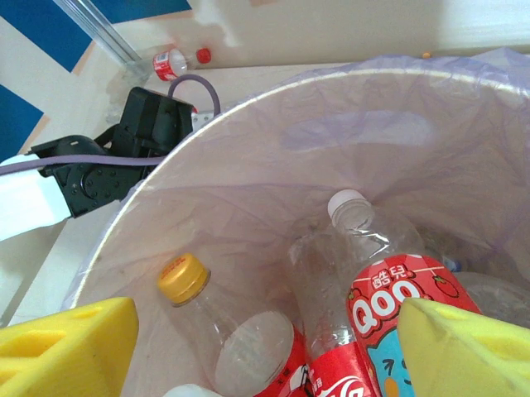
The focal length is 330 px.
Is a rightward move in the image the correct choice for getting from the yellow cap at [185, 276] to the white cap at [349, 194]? Yes.
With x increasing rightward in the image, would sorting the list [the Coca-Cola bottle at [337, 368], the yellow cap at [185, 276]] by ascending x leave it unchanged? No.
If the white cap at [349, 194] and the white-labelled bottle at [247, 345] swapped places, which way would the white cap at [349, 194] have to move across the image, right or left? Left.
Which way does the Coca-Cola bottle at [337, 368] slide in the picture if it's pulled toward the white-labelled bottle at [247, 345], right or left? Left.
